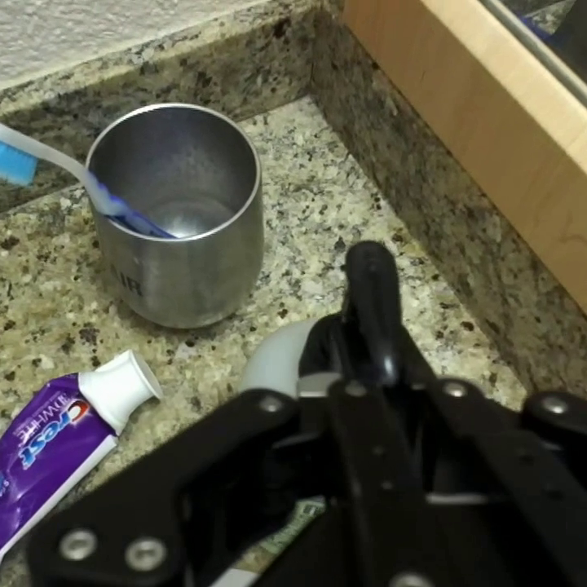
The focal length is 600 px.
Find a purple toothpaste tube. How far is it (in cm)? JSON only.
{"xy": [41, 465], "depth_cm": 28.7}
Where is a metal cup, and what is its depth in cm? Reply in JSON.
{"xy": [184, 261], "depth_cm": 26.4}
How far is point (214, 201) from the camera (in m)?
0.334
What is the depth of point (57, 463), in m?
0.290
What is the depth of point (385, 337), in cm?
15.2
